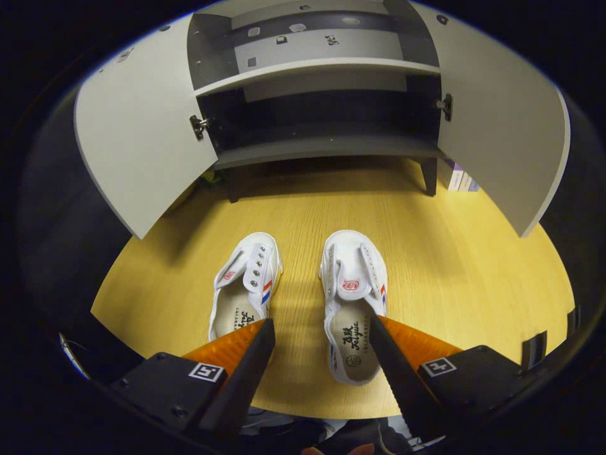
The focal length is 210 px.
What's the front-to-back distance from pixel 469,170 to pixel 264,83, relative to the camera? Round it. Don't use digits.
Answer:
twenty-five centimetres
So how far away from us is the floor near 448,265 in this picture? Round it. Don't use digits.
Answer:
twenty-six centimetres
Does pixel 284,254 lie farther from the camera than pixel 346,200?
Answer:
no
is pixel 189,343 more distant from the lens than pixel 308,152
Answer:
no
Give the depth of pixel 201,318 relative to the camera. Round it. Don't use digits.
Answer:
twenty-seven centimetres
